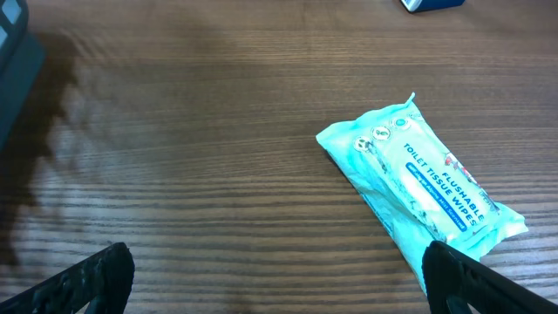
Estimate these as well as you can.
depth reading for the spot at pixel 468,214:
6.5in.
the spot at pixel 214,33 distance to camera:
11.5in.
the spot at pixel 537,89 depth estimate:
11.1in.
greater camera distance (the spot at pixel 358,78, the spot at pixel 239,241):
The spot at pixel 358,78.
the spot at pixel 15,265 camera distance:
6.9in.
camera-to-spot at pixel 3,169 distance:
8.0in.
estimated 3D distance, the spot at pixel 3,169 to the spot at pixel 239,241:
7.1in.
